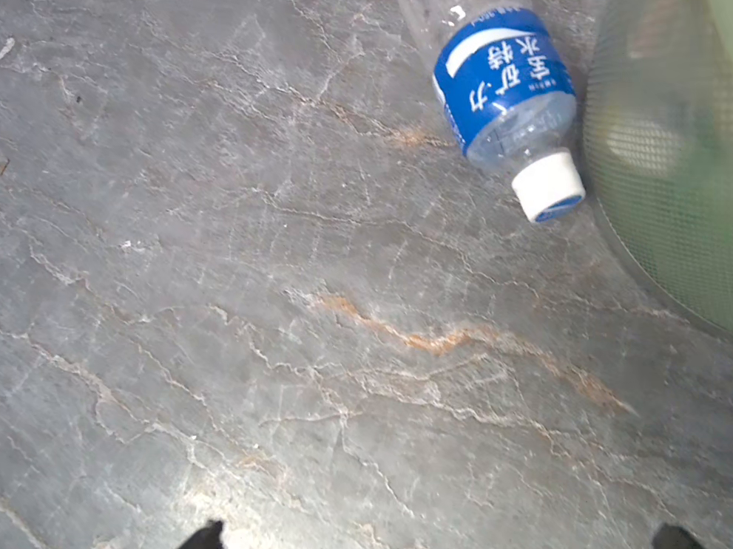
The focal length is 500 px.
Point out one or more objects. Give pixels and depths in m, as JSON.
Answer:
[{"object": "bottle", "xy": [489, 53], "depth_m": 0.226}, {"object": "tabletop", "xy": [257, 343], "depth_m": 0.283}]

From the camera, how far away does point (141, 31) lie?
0.345m

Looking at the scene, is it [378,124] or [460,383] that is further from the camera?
[378,124]

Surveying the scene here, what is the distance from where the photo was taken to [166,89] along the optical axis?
332mm

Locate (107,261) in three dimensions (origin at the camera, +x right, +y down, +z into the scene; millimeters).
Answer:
(-146, -7, 311)

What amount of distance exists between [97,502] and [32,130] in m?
0.215

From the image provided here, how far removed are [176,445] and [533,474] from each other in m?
0.187

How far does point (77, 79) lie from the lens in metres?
0.346

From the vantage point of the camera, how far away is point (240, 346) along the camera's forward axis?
0.284m

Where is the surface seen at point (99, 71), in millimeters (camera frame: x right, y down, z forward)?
(-166, -121, 344)

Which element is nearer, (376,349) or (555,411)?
(555,411)

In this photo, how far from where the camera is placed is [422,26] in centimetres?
25.8

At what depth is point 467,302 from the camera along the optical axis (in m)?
0.265

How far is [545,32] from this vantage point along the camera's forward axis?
237 mm

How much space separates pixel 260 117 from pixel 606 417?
254mm

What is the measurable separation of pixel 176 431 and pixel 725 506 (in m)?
0.281

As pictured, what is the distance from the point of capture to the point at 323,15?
12.75 inches

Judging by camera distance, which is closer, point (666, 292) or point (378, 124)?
point (666, 292)
